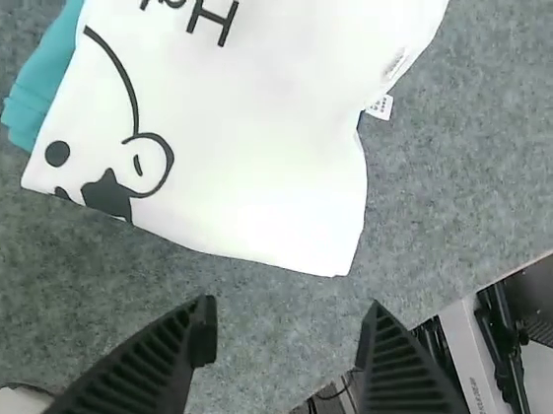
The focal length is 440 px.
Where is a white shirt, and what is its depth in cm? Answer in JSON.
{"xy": [247, 117], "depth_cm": 18.8}
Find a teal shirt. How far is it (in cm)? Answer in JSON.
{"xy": [31, 93], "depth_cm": 19.6}
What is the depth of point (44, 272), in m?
0.24
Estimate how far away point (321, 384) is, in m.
0.27
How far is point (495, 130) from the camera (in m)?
0.30
